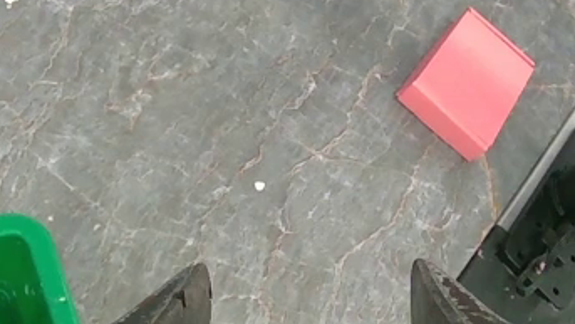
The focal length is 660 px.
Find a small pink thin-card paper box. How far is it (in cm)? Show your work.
Position in the image: (465, 88)
Edge pixels: (432, 52), (507, 116)
Apparent size = √((507 - 432)² + (116 - 52)²) = 99 px
True size ≈ 8.3 cm
Distance from the camera = focal length × true size / apparent size = 660 × 8.3 / 99 = 55.3 cm
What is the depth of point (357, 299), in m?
0.445
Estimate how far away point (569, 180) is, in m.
0.537
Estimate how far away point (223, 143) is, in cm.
45.1
